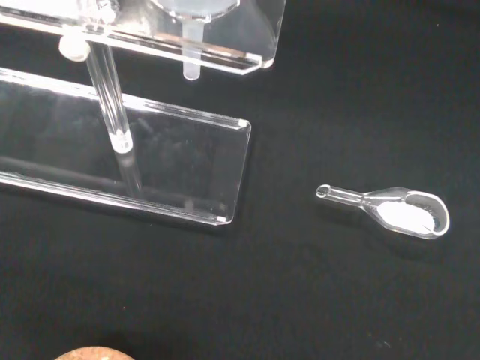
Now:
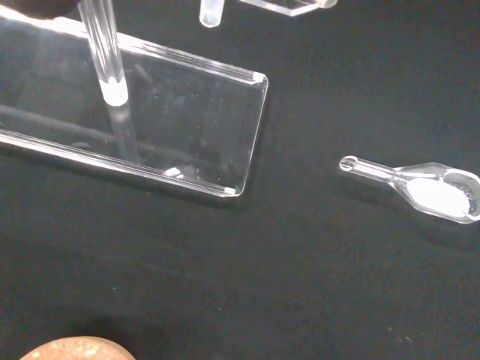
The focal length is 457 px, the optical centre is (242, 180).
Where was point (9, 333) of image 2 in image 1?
[34, 349]
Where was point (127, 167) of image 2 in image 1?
[133, 203]
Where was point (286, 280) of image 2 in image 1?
[273, 295]
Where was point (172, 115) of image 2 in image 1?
[170, 159]
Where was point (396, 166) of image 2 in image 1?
[364, 192]
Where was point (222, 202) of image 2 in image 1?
[215, 229]
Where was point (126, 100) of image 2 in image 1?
[131, 148]
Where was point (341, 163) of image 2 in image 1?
[317, 192]
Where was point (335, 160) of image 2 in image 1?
[312, 189]
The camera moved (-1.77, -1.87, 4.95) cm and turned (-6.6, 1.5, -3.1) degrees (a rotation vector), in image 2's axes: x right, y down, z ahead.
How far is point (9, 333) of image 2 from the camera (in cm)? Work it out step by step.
Match in image 1: (34, 349)
Lens distortion: small
Without the rotation = (34, 349) rotated by (6.6, -1.5, 3.1) degrees = (19, 282)
Parallax in y = 282 - 333 = -51 px
Pixels from centre = 282 - 180 = 102 px
Depth = (focal length * move down - pixels from centre * move ahead) / parallax = (457 * (-1.87) - 102 * 4.95) / (-51) = (-854.59 - 504.9) / (-51) = -1359.49 / (-51) = 26.7 cm
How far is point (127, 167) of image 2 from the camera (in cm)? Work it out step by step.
Match in image 1: (133, 203)
Lens distortion: small
Without the rotation = (133, 203) rotated by (6.6, -1.5, 3.1) degrees = (120, 144)
Parallax in y = 144 - 167 = -23 px
Pixels from centre = 144 - 180 = -36 px
Depth = (focal length * move down - pixels from centre * move ahead) / parallax = (457 * (-1.87) - (-36) * 4.95) / (-23) = (-854.59 - (-178.2)) / (-23) = -676.39 / (-23) = 29.4 cm
